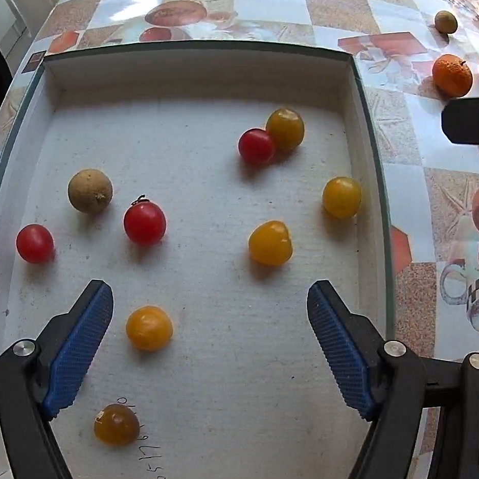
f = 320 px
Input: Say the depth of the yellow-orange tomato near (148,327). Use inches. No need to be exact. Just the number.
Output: 5
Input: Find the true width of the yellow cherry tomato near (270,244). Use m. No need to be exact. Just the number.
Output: 0.02
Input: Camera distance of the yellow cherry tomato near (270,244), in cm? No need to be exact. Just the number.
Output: 14
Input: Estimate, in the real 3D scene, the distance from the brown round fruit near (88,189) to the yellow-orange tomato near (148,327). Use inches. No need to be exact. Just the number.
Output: 3
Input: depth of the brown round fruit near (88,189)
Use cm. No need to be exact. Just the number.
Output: 15
